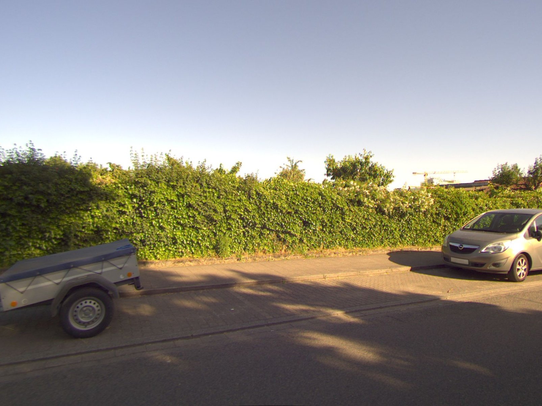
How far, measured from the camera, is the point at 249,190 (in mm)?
8892

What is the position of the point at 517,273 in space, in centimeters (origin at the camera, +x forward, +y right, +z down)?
(745, 553, 152)

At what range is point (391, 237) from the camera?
36.5 ft

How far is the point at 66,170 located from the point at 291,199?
5499 millimetres

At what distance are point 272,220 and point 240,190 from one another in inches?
50.1

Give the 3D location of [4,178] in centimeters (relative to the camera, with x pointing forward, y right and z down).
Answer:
(655, -521, -45)

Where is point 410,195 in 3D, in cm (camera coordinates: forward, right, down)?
(1144, 478, -24)

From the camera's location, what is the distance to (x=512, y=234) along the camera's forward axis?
7.43 meters

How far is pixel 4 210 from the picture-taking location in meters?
6.57

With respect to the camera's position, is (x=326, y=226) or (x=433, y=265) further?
(x=326, y=226)

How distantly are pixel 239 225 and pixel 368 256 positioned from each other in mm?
3406

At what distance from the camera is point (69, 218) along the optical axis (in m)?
6.99

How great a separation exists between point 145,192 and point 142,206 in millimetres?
314

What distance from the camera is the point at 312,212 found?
380 inches

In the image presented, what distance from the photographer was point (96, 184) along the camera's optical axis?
7.27m

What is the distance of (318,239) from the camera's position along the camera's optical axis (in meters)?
9.77

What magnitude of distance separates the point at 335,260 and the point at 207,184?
11.9 ft

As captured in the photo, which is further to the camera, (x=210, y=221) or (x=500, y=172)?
(x=500, y=172)

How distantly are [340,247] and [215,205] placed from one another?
3.79 metres

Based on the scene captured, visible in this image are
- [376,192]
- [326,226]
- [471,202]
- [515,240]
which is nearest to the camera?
[515,240]

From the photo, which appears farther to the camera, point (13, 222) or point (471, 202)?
point (471, 202)

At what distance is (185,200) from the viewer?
8066 mm

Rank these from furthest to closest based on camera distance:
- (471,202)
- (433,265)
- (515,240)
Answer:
1. (471,202)
2. (433,265)
3. (515,240)
